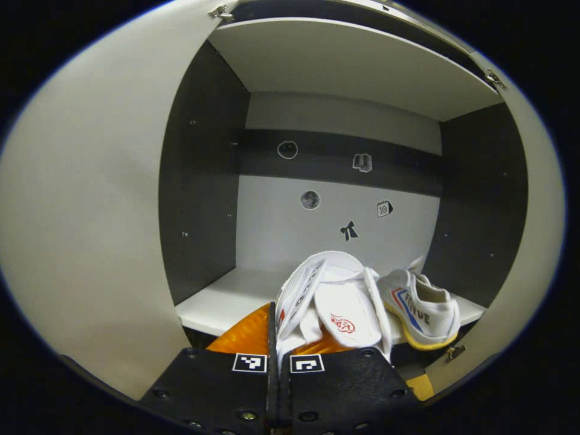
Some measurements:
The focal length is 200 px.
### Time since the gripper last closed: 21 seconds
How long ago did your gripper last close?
21 seconds ago.

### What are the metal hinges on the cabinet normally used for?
Letting the door swing open and shut.

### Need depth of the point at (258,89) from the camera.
Depth: 0.314 m.

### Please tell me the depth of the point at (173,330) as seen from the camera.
0.148 m, roughly.

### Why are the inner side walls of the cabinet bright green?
They aren't green; the inner side walls of the cabinet are dark, close to black.

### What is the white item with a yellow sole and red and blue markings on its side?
It is a sneaker.

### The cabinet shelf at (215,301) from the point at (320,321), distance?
It comes to 0.184 m.

